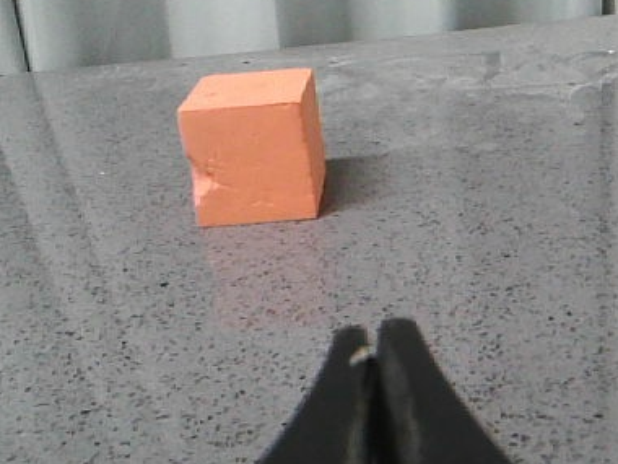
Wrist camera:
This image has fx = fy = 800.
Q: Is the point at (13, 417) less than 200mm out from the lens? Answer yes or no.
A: no
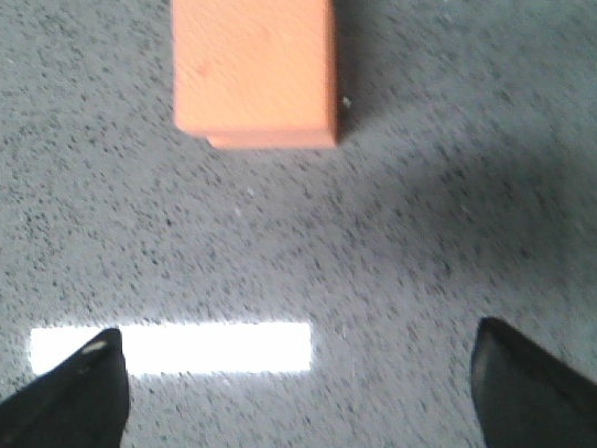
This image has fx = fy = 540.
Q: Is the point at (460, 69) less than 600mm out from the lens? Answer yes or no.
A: yes
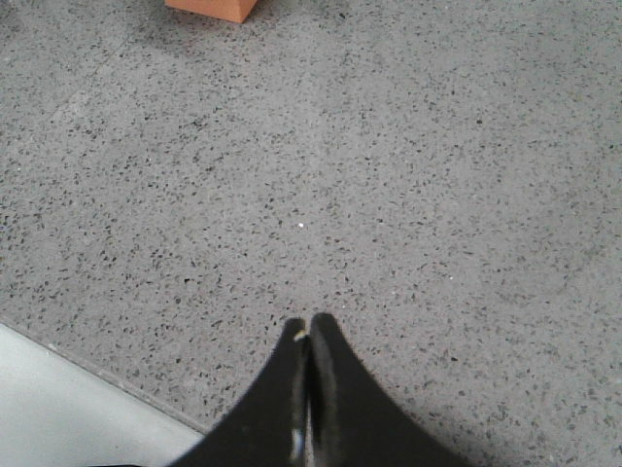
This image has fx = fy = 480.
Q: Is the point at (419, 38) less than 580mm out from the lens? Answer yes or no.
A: yes
